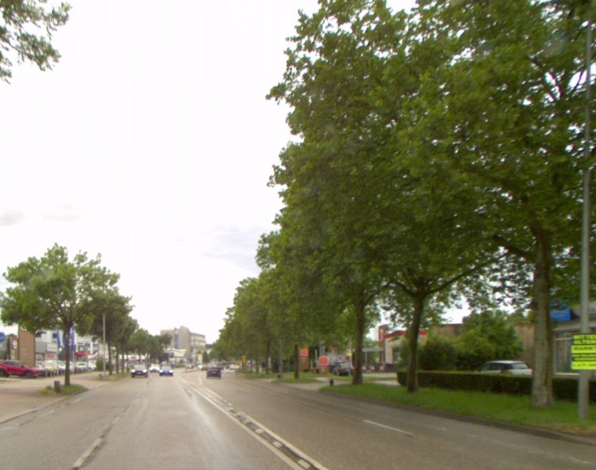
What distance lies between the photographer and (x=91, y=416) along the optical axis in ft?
48.4

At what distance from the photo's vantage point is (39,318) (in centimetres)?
2493

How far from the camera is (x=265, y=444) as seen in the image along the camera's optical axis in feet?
32.2

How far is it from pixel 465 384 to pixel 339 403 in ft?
27.6

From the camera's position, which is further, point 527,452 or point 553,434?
point 553,434

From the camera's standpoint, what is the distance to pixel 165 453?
333 inches

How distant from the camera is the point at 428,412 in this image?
18.2m

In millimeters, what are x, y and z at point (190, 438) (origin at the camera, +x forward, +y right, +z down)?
(10376, -2286, 4349)

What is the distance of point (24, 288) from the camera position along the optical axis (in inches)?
1080

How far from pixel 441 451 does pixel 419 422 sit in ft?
18.5

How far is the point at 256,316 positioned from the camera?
146 ft

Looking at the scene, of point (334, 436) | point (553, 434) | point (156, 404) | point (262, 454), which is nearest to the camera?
point (262, 454)

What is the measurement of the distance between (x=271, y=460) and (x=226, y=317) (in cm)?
5665

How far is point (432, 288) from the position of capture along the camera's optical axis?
81.5 feet

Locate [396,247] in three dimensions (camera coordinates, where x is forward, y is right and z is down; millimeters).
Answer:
(15865, 2578, 447)

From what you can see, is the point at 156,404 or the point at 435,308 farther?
the point at 435,308

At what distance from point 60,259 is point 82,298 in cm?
416

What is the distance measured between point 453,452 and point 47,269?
25.5m

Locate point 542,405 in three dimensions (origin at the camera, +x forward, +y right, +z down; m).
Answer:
(16.10, 6.87, 4.98)

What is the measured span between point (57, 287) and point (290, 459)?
62.0 feet

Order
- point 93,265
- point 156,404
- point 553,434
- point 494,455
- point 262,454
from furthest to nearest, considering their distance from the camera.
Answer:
point 93,265 → point 156,404 → point 553,434 → point 494,455 → point 262,454

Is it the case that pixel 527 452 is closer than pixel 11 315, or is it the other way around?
pixel 527 452

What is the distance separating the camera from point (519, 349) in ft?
150
